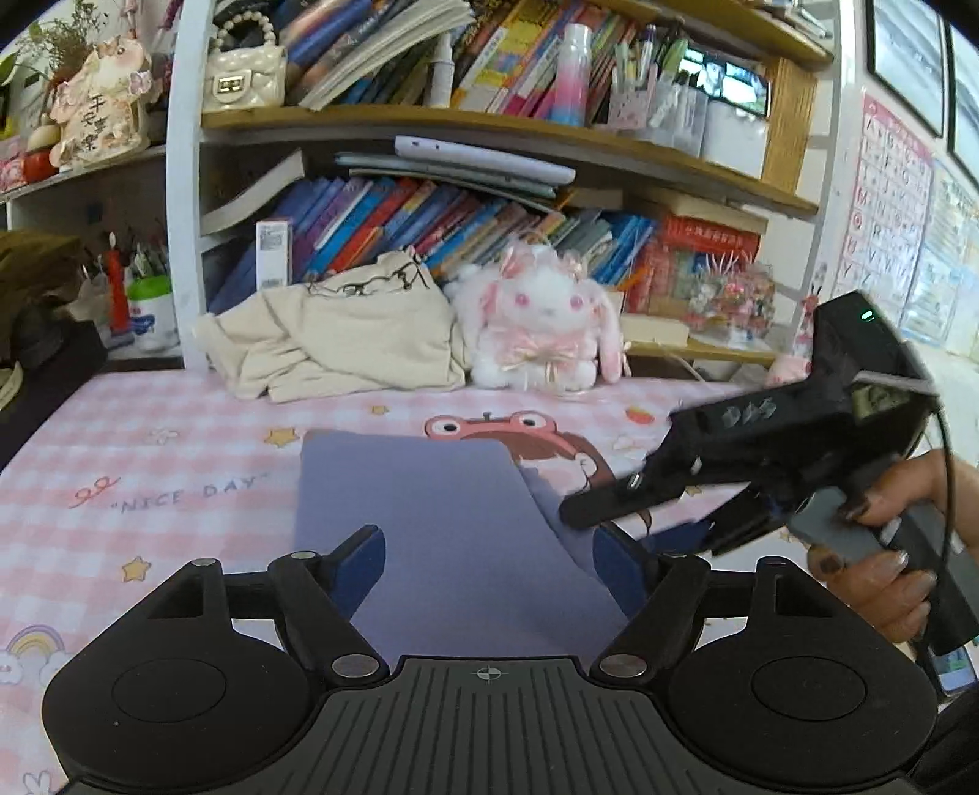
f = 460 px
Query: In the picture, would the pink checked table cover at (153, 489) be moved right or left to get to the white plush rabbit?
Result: Right.
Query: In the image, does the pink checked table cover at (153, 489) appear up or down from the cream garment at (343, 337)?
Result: Down.
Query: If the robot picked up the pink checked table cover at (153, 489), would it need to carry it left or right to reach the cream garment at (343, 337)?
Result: Right.
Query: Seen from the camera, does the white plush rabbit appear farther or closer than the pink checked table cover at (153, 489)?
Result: Farther.
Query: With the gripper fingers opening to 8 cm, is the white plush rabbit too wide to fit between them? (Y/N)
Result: Y.
